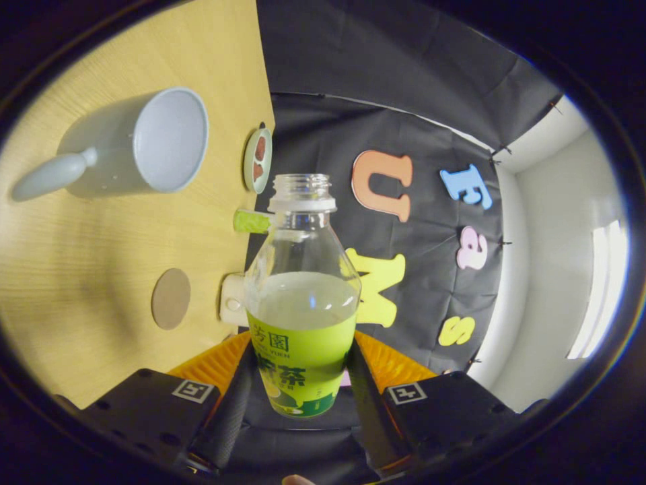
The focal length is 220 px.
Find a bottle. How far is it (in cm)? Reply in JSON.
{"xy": [301, 275], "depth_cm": 9.8}
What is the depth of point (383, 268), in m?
0.782
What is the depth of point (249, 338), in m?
0.130
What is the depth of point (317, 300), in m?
0.095
